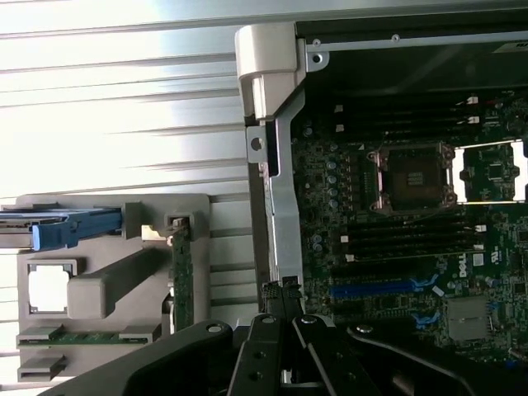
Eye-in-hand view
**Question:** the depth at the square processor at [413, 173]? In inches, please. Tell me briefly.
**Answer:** The square processor at [413, 173] sits 13.8in from the camera.

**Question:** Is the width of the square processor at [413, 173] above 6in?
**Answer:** no

